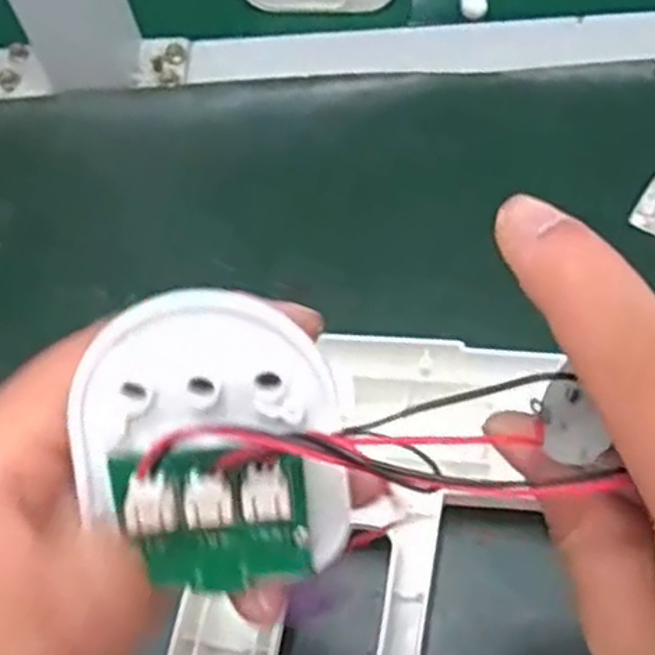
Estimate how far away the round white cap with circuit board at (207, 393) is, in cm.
16.7
